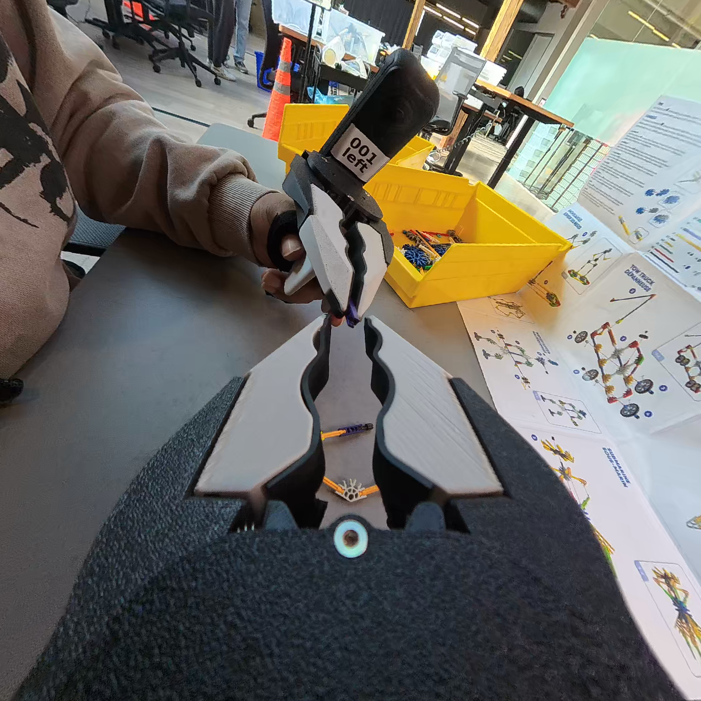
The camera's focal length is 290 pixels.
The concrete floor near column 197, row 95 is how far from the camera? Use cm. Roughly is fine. 293 cm
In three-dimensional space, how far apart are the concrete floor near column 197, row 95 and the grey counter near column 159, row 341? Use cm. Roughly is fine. 393 cm
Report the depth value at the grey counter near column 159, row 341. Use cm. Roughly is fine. 24 cm
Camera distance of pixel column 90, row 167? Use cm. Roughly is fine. 27 cm
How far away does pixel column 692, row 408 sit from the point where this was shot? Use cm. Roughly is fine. 29 cm
